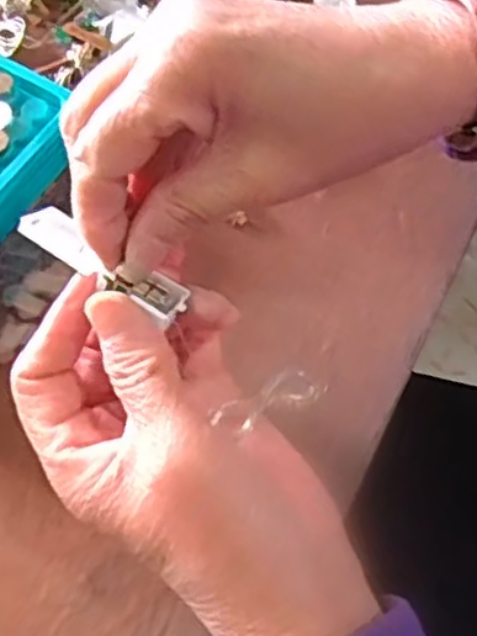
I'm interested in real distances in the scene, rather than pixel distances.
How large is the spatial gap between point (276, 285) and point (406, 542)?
26.4 cm

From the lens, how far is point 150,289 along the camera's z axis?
0.26 m

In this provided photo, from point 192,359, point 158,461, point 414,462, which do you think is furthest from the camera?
point 414,462

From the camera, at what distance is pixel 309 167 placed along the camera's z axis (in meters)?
0.23

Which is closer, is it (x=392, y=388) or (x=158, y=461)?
(x=158, y=461)

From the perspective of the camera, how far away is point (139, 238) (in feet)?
0.81

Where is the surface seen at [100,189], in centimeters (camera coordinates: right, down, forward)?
(-4.0, -3.8, 23.5)

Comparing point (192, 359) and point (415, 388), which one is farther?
point (415, 388)

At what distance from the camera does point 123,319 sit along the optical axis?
249 millimetres

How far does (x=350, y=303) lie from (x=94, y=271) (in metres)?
0.12

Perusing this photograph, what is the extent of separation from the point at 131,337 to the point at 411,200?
15.5 centimetres

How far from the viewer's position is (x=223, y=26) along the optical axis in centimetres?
21.1

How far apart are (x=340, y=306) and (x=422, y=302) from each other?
3.4cm

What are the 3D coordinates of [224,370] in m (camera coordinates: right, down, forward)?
(-0.004, 0.018, 0.298)

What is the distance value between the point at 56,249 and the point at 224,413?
78mm

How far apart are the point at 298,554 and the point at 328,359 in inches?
3.46

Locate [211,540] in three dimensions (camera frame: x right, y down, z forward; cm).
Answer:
(-0.7, 6.3, 24.0)

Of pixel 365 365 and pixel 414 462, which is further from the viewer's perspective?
pixel 414 462

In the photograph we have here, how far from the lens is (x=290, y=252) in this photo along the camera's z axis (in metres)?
0.33

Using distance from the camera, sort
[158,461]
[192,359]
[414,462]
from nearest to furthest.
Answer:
[158,461], [192,359], [414,462]

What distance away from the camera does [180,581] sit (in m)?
0.25

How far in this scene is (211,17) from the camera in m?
0.21

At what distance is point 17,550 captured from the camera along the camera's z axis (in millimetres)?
296
